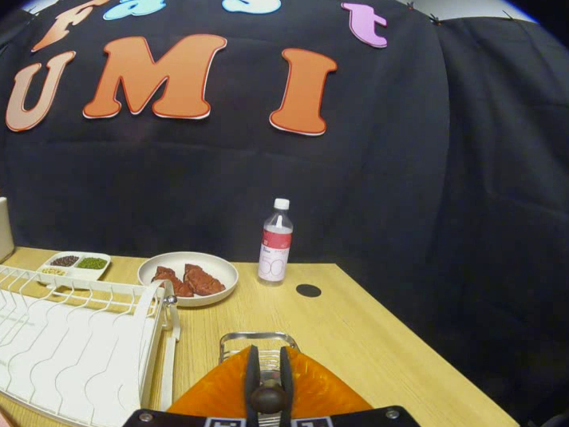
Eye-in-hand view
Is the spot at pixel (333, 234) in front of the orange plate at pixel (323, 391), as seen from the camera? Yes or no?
no
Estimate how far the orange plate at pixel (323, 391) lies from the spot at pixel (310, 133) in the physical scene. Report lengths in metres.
around 0.673 m
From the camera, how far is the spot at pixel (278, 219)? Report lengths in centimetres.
around 50.7 cm
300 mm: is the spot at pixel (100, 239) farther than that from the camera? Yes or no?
yes
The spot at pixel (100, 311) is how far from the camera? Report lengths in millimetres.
around 284 mm
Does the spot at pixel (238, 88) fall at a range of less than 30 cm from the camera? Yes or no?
no
